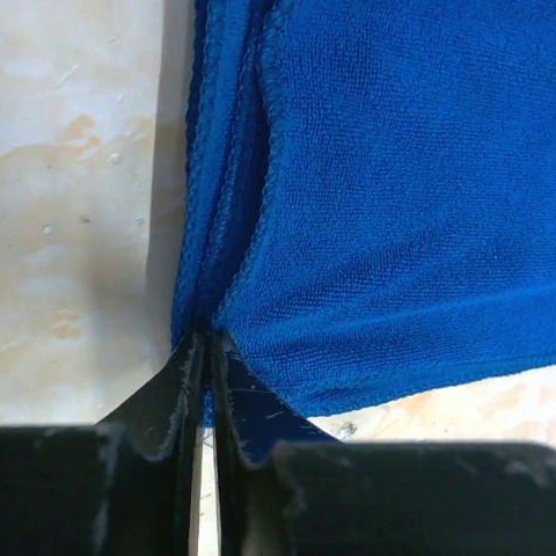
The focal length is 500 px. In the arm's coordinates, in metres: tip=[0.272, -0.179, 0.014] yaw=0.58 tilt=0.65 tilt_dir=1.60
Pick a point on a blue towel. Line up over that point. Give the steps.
Blue towel: pixel (438, 222)
Where the gripper would land: (201, 337)
Offset right in the picture ≈ 0.085 m
Offset up in the picture ≈ 0.031 m
Picture right, in the arm's axes = (cos(yaw), sin(yaw)) = (cos(0.58), sin(0.58)) = (0.836, 0.548)
Picture up, in the arm's axes = (-sin(yaw), cos(yaw)) = (-0.548, 0.836)
Move = offset right × picture right + offset up × picture up = 0.085 × (0.836, 0.548) + 0.031 × (-0.548, 0.836) = (0.054, 0.072) m
New position = tip + move = (0.272, -0.179) + (0.054, 0.072) = (0.326, -0.107) m
Length of the move = √(0.054² + 0.072²) = 0.090 m
Lined up before the move (within 0.02 m)? 0.090 ≥ 0.02, so no
